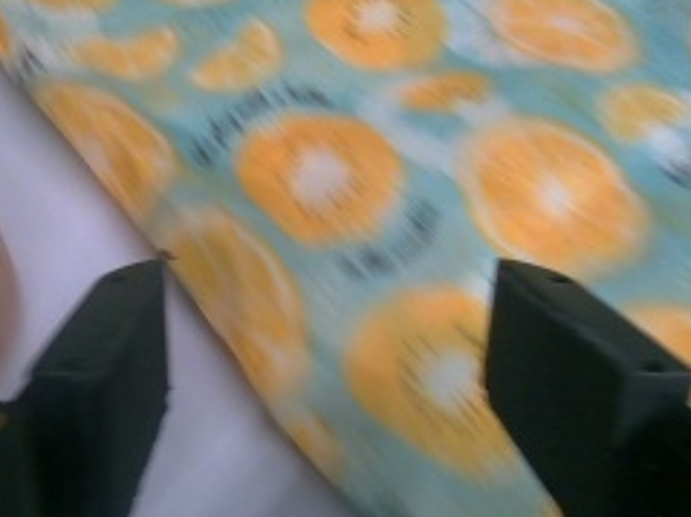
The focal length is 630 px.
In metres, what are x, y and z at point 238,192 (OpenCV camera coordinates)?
(-0.028, -0.017, 0.161)

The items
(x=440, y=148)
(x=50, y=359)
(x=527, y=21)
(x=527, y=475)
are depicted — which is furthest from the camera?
(x=527, y=21)

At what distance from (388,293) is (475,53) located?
97mm

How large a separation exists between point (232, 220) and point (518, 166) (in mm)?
83

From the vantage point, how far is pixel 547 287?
9.2 cm

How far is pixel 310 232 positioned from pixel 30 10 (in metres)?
0.121

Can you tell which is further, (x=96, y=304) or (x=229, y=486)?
(x=229, y=486)

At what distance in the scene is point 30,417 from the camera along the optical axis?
0.209ft

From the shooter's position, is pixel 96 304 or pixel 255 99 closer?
pixel 96 304

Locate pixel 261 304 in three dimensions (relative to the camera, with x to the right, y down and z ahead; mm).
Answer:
(-20, 11, 146)

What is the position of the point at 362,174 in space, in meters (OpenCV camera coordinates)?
(0.004, -0.023, 0.172)

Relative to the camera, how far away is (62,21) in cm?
18.9

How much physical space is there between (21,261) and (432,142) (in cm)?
11.5

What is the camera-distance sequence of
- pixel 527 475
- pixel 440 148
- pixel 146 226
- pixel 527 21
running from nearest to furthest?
pixel 527 475
pixel 146 226
pixel 440 148
pixel 527 21

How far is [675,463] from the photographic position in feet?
0.241

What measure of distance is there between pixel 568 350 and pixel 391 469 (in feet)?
0.204

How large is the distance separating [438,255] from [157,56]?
0.337 feet

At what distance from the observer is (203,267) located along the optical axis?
0.150 metres

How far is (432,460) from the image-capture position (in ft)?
0.433

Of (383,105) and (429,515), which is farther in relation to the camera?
(383,105)

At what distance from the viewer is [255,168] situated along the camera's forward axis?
0.547ft

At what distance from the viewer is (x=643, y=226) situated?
0.583 feet

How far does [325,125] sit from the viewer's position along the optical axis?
17.9cm
